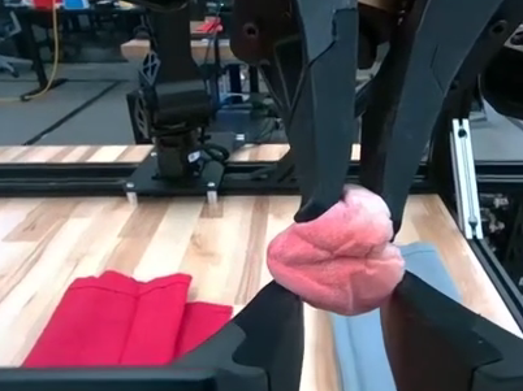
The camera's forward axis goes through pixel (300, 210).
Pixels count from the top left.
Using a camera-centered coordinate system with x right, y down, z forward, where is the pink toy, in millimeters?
(7, 11, 89)
